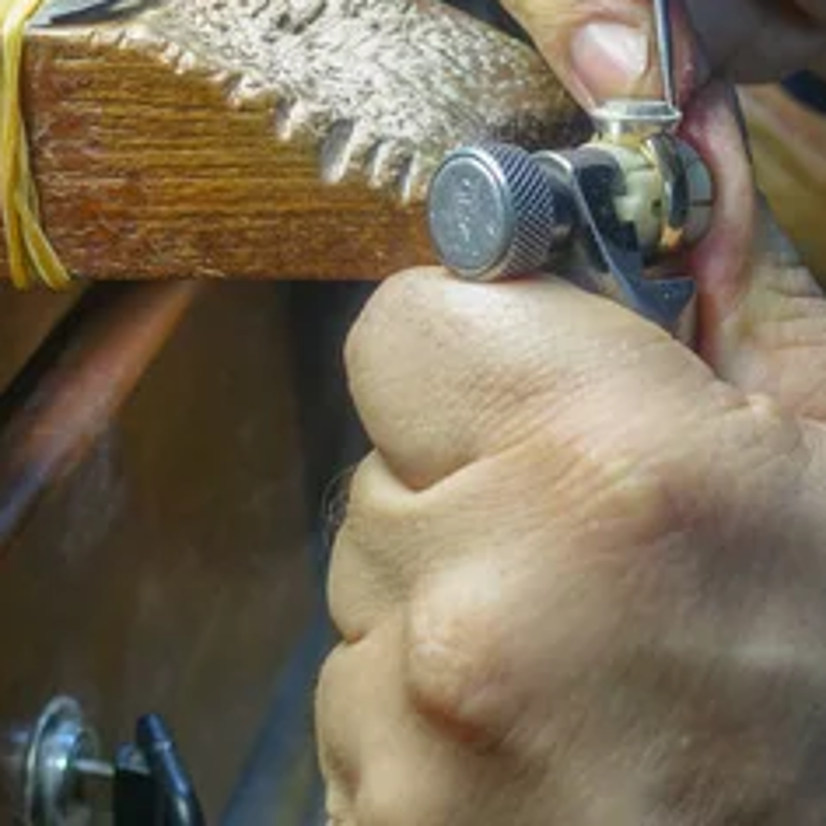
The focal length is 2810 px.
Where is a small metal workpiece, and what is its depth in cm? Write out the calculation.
Location: (582, 211)
Opposite edges: (428, 208), (708, 215)
Size in the image = √((708 − 428)² + (215 − 208)²) = 280 px
Physical size ≈ 3.3 cm
Depth = focal length × physical size ÷ size in the image = 2810 × 3.3 ÷ 280 = 33.1 cm
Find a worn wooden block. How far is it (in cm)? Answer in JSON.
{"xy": [176, 113], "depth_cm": 34.0}
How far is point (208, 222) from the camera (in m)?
0.346
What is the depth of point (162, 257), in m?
0.349
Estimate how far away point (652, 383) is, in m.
0.319
